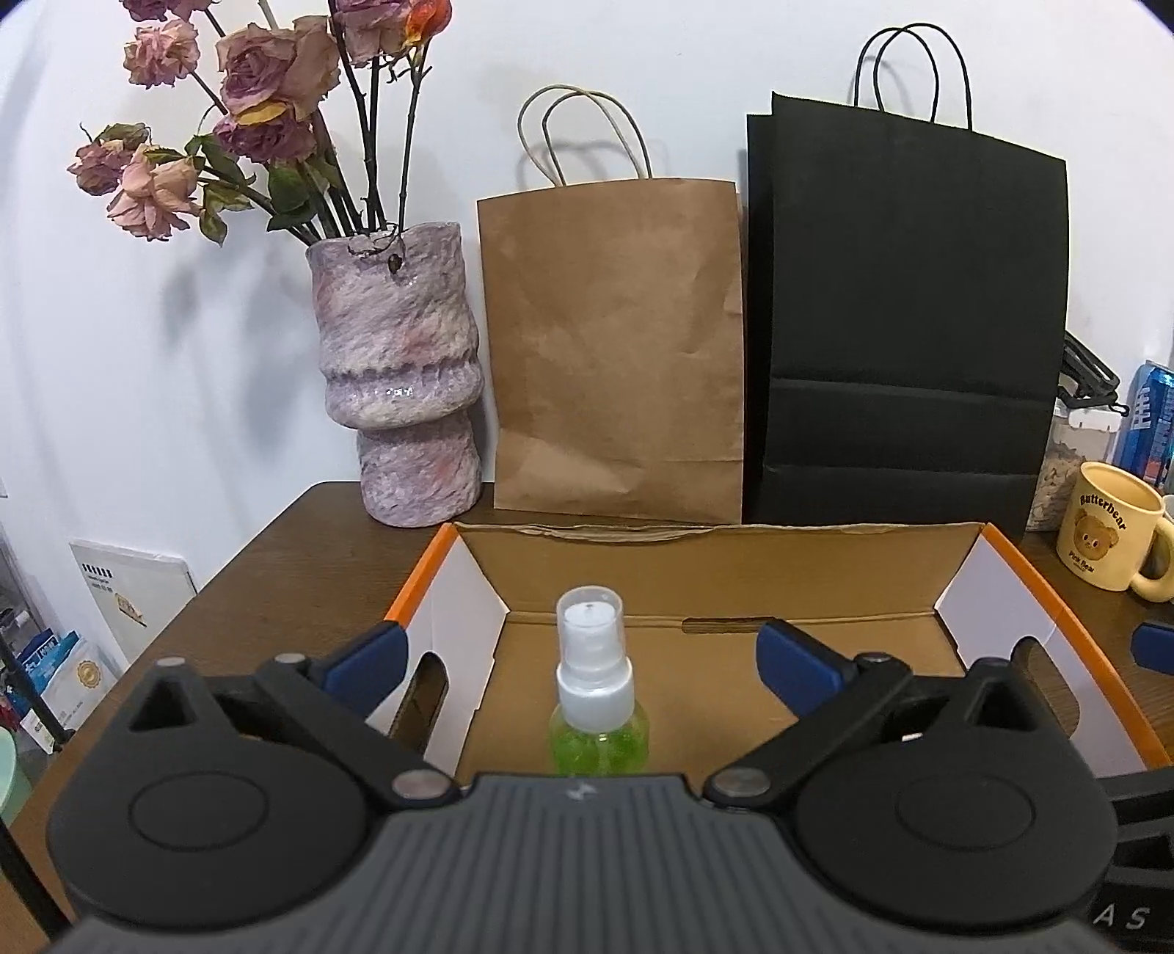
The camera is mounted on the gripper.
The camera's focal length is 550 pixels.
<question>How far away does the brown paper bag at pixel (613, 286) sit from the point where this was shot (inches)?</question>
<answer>15.4</answer>
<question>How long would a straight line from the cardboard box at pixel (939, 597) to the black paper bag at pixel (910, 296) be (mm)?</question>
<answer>205</answer>
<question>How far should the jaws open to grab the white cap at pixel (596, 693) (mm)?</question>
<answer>18</answer>
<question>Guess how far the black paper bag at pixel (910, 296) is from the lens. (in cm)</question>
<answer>31.4</answer>
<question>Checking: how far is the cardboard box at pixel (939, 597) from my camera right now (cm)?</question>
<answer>30.0</answer>
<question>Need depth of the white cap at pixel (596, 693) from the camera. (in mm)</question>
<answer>146</answer>
